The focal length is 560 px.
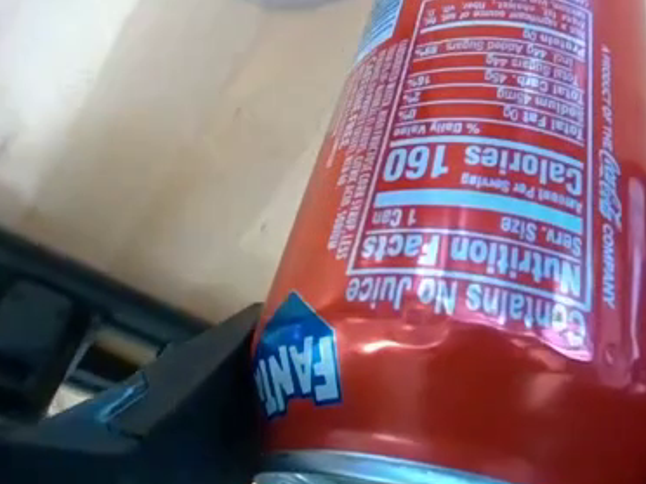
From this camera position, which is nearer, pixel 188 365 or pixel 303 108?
pixel 188 365

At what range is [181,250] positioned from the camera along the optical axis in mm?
304

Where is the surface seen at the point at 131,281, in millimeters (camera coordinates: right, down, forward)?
(-102, 21, 313)

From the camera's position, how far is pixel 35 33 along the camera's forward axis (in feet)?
0.783

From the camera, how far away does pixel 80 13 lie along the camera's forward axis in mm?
234

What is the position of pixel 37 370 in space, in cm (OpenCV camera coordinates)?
(-12.5, 5.6, 26.0)

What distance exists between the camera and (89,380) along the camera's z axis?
0.296m

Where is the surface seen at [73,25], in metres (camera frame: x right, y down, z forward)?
(-0.101, -0.089, 0.237)

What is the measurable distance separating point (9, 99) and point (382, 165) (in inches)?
9.05

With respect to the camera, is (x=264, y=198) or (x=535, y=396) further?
(x=264, y=198)

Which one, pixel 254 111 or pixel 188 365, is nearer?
pixel 188 365

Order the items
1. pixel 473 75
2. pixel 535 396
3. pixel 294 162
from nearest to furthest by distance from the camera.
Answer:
pixel 535 396 < pixel 473 75 < pixel 294 162

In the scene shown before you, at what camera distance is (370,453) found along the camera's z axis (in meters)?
0.067

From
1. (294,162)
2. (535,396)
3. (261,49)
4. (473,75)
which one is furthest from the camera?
(294,162)

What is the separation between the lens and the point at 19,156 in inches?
10.68

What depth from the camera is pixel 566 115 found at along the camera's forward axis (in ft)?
0.268

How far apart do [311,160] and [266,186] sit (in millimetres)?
27

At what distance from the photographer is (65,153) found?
270mm

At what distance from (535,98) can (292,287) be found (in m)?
0.046

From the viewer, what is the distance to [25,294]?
0.287 meters

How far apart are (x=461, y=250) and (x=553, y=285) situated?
0.012 metres
